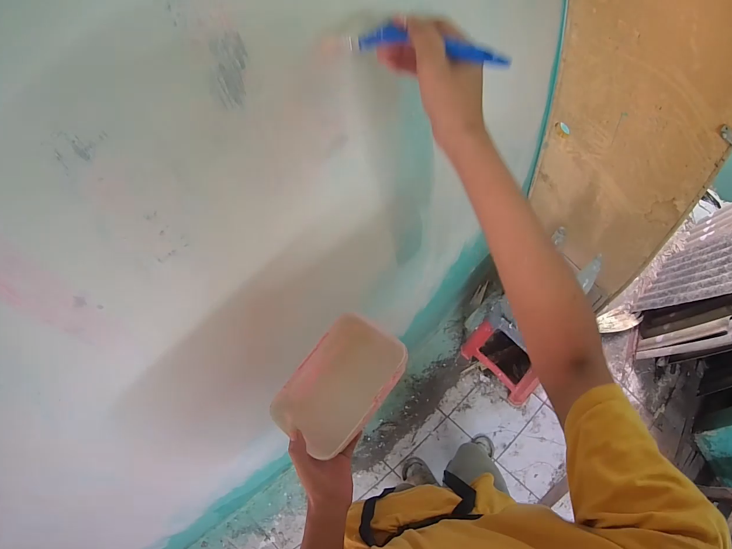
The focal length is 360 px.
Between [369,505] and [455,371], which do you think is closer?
[369,505]

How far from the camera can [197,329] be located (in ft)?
1.398

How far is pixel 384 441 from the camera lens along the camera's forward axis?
1302 millimetres

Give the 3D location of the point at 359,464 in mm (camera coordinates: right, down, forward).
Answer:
(-16, 742, 1271)

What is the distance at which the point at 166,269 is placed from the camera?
0.348m

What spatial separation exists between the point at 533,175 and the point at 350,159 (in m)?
0.945

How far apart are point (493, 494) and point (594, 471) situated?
1.129 feet

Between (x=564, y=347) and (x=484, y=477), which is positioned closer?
(x=564, y=347)

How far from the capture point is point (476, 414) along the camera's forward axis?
1.291 metres

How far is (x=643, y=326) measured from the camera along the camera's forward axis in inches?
52.04

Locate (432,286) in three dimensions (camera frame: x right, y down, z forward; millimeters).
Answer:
(196, 36, 1047)

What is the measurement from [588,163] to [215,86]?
102.8cm

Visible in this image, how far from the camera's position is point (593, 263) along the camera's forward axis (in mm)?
797

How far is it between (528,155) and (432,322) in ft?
2.445

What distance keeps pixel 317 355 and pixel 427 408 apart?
102.9cm

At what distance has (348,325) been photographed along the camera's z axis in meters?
0.486

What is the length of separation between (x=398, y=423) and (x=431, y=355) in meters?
0.307

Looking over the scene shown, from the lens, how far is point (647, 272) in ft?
4.596

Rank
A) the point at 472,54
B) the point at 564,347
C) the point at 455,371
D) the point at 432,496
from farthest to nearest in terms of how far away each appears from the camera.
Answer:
the point at 455,371
the point at 432,496
the point at 564,347
the point at 472,54

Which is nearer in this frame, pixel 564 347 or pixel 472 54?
pixel 472 54

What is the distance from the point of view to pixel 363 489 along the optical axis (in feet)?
3.993

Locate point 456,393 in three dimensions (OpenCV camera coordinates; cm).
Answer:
(36.2, 47.0, 134.2)

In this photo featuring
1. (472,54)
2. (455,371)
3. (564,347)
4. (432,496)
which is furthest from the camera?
(455,371)
